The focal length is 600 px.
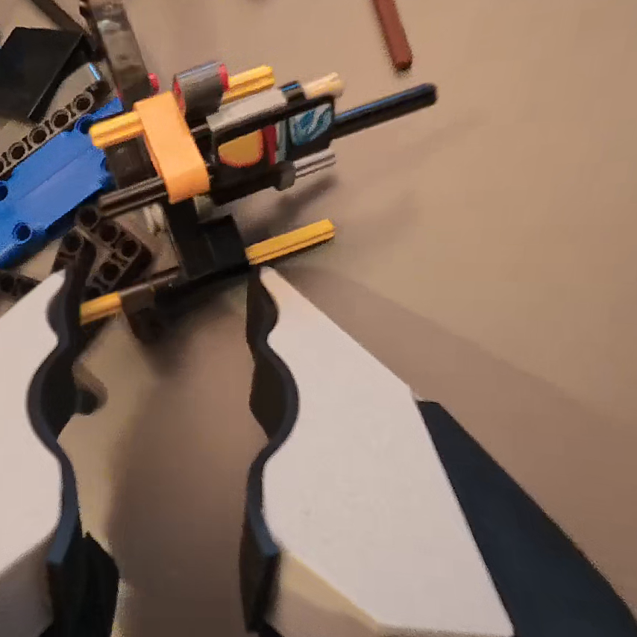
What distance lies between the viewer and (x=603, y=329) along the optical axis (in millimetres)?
147

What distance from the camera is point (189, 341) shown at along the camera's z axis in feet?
0.501

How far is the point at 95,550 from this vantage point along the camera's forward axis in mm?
139

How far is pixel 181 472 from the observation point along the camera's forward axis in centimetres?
14.4

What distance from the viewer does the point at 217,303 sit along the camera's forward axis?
6.08 inches
